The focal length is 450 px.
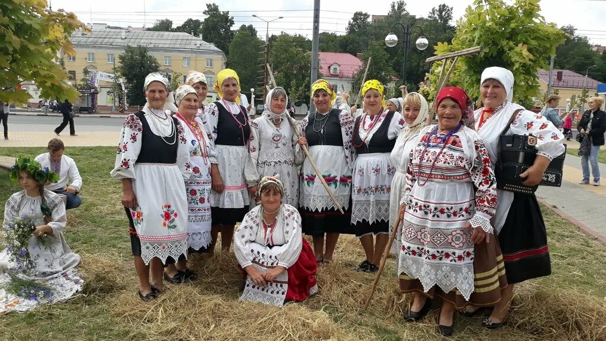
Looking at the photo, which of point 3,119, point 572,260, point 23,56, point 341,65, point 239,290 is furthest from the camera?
point 341,65

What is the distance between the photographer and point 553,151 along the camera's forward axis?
3223mm

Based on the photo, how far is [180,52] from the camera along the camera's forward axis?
54.8 meters

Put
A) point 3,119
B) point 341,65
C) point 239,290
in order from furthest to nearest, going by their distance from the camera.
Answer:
point 341,65 → point 3,119 → point 239,290

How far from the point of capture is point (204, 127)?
4.40m

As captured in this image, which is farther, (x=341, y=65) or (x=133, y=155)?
(x=341, y=65)

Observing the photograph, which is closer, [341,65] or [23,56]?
[23,56]

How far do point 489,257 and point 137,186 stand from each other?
110 inches

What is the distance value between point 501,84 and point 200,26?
8170 cm

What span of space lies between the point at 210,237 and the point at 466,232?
8.15 ft

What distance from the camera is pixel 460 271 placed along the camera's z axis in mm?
3336

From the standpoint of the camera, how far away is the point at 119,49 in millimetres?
54500

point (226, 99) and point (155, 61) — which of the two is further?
point (155, 61)

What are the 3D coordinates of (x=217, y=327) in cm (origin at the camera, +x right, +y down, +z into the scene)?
(-65, 120, 341)

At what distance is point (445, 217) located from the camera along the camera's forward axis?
333cm

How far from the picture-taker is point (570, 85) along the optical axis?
56.9m

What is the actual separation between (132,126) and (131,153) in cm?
22

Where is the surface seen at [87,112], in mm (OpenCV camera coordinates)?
(-18714, -5071, 38812)

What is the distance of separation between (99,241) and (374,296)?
3.48 m

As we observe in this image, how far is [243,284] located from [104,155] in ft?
27.9

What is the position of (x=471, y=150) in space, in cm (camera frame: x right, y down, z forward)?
(122, -14, 324)

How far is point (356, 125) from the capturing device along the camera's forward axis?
15.6 feet

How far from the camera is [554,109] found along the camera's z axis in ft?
38.8
